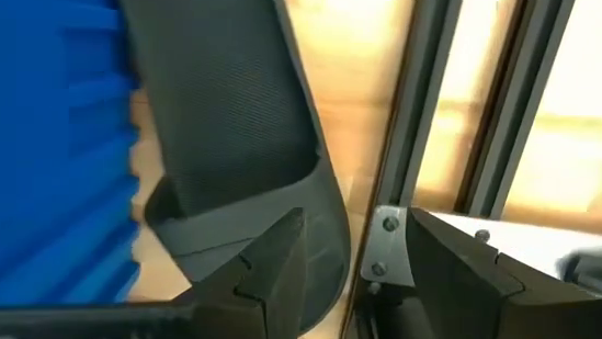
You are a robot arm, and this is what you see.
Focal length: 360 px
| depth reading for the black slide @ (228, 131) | 7.4 inches |
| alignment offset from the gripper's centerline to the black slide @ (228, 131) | 2.6 inches to the left, 0.2 inches up |
